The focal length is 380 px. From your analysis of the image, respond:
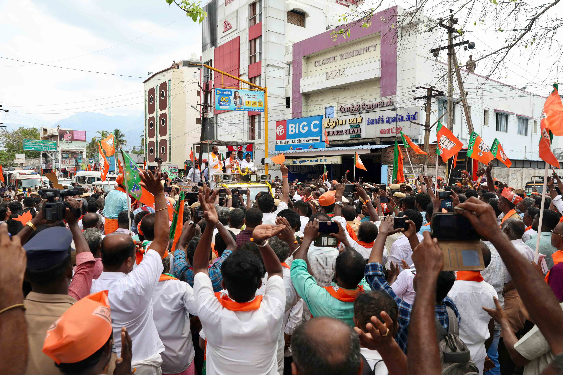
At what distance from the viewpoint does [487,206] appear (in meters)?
1.71

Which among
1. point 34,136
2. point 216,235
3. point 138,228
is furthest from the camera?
point 34,136

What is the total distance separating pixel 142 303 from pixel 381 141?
70.8ft

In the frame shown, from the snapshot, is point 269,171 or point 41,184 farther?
point 269,171

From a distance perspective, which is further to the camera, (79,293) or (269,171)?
(269,171)

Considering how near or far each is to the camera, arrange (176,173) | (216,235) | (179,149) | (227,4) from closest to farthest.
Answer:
(216,235) → (176,173) → (227,4) → (179,149)

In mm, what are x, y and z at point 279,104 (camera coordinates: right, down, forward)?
(-193, -7212, 32906)

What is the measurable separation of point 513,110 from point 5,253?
31706mm

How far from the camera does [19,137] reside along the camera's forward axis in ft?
201

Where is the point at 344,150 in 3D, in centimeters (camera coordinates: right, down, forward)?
(387, -229, 2344)

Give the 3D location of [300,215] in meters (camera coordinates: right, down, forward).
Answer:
(0.31, 0.46, 6.14)

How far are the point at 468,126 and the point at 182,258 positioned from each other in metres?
15.3

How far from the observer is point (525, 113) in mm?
28469

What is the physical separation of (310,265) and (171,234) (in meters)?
1.37

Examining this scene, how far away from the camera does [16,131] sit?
2603 inches

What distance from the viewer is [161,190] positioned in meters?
2.94

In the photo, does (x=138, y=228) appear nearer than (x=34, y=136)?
Yes

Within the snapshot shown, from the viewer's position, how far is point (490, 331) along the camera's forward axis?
11.8ft

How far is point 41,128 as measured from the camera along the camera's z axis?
244ft

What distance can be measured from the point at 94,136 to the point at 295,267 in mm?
86968

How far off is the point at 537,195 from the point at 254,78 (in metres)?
28.5

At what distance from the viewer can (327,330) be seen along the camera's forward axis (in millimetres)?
1639

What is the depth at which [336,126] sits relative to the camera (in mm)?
25125
